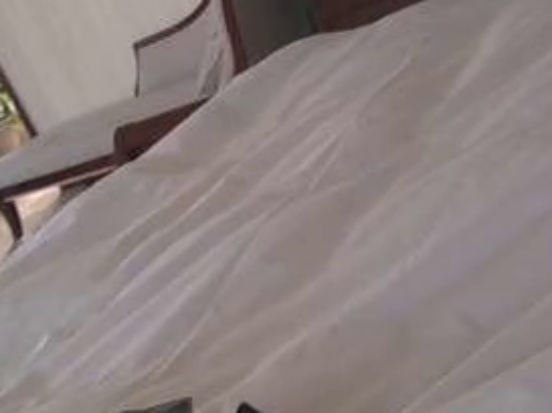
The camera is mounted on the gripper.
Tell me the distance from the viewpoint to the point at (5, 140). (in centimeters) Return JSON.
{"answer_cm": 572.4}
Report the depth value at the point at (251, 23). (in centimeters) Return JSON.
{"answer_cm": 311.7}
i need the depth for the point at (425, 146)
(in centimeters) Return JSON.
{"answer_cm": 76.5}
How far back from the lens is the point at (462, 280)? (in centimeters) Return JSON.
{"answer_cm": 50.7}
Estimate the distance from the camera to the point at (215, 189). (in centimeters) Return JSON.
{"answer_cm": 92.7}
Please tell me the depth of the point at (298, 88) as seen from the camera. (in centimeters) Return JSON.
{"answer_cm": 132.0}
